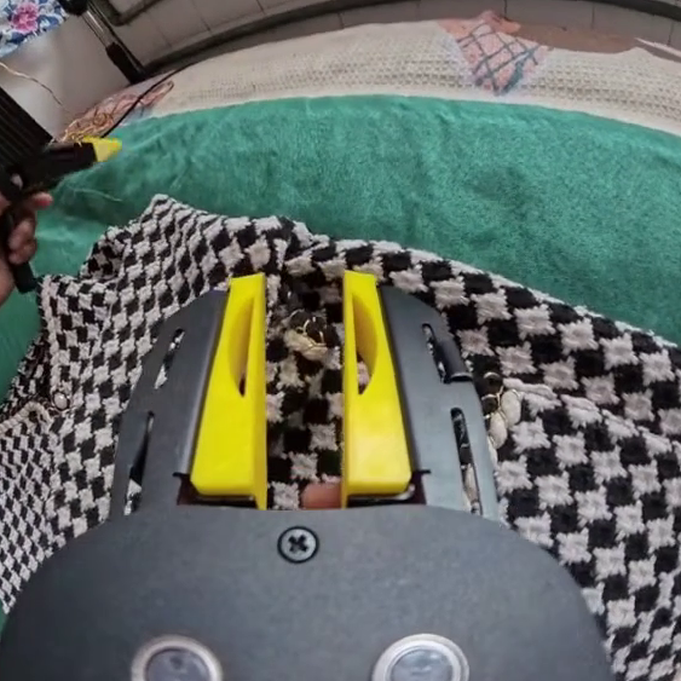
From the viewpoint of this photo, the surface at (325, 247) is 23.2 centimeters away.
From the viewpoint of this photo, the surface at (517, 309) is 19.5 centimeters away.
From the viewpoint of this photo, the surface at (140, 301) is 29.5 centimeters away.
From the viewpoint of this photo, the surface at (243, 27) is 86.6 centimeters away.
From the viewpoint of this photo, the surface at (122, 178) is 45.6 centimeters away.
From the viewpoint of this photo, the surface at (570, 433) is 17.2 centimeters away.
